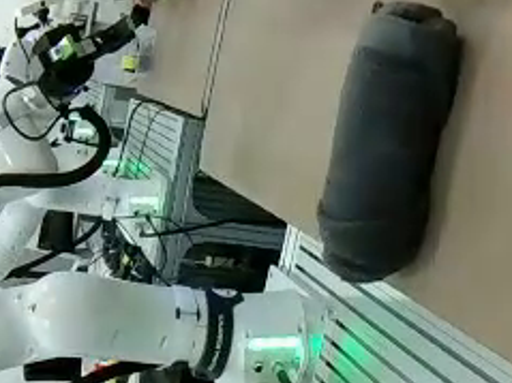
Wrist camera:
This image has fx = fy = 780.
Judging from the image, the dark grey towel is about 0.210 m long.
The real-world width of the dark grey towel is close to 0.076 m.
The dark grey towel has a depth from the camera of 0.533 m.
